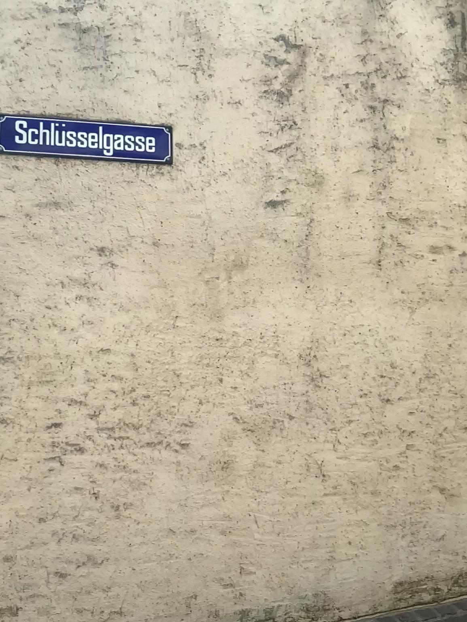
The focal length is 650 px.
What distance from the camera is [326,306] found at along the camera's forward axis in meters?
3.55

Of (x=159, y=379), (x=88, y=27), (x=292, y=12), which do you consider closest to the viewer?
(x=159, y=379)

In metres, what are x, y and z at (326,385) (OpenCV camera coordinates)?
(0.50, 0.40, 3.47)

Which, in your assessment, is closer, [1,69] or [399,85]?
[1,69]

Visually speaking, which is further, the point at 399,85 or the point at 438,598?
the point at 399,85

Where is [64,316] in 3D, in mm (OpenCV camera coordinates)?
(-842, 24, 3223)

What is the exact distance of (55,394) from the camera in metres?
3.14

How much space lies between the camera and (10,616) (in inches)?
115

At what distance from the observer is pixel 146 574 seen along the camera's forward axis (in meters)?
3.09

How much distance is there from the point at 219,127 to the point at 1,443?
2.01 meters

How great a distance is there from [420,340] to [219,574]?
1657mm

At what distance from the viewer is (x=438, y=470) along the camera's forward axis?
3538 millimetres

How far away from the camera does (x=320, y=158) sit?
3.69 m

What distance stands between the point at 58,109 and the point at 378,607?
308cm

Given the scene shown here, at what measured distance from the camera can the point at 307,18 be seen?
3.83 metres

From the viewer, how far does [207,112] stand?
3.59m

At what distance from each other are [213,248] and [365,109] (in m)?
1.25

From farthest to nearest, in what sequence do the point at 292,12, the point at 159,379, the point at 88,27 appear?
the point at 292,12 > the point at 88,27 > the point at 159,379

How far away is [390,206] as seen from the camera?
12.2 feet

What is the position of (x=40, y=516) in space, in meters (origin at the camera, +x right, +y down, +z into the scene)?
(-0.92, 0.98, 3.03)

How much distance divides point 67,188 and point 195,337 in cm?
101

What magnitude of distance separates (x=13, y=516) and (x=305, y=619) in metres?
1.53
